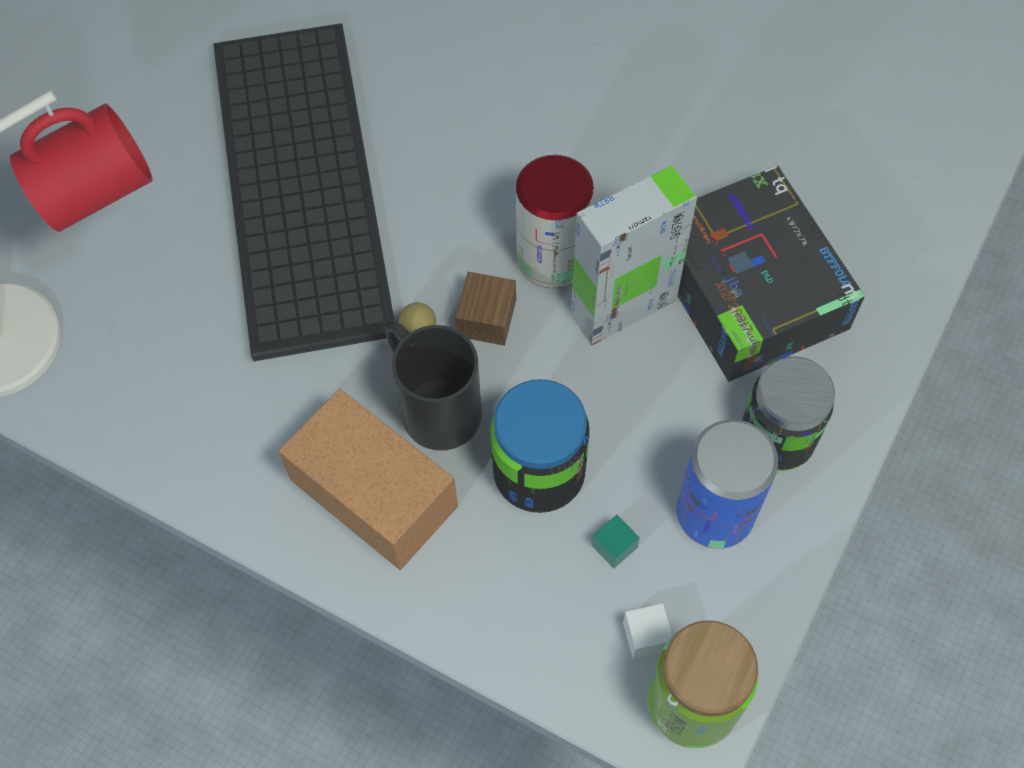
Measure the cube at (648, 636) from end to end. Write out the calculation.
Actual span ≈ 3.7 cm
Endpoints: (642, 608), (653, 654)
Span in the image = sqrt((653 - 642)^2 + (654 - 608)^2) = 47 px
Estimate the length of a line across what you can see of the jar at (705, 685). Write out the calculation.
Actual span ≈ 6.8 cm
Endpoints: (658, 662), (747, 706)
Span in the image = sqrt((747 - 658)^2 + (706 - 662)^2) = 99 px
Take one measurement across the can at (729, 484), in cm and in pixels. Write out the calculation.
Actual span ≈ 6.3 cm
Endpoints: (686, 470), (765, 497)
Span in the image = sqrt((765 - 686)^2 + (497 - 470)^2) = 83 px
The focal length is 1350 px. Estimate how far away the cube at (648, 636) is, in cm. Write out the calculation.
Distance = focal length * actual span / span in the image = 1350 * 3.7 / 47 = 106.3 cm
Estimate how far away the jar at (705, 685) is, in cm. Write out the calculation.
Distance = focal length * actual span / span in the image = 1350 * 6.8 / 99 = 92.7 cm
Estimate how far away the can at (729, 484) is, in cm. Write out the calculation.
Distance = focal length * actual span / span in the image = 1350 * 6.3 / 83 = 102.5 cm
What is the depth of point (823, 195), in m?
1.27
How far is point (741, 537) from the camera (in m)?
1.11
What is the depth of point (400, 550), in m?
1.08
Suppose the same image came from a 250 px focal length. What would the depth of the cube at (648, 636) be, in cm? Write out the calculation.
Distance = focal length * actual span / span in the image = 250 * 3.7 / 47 = 19.7 cm
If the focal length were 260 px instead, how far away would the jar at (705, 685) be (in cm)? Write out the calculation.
Distance = focal length * actual span / span in the image = 260 * 6.8 / 99 = 17.9 cm
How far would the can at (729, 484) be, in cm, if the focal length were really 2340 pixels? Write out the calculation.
Distance = focal length * actual span / span in the image = 2340 * 6.3 / 83 = 177.6 cm
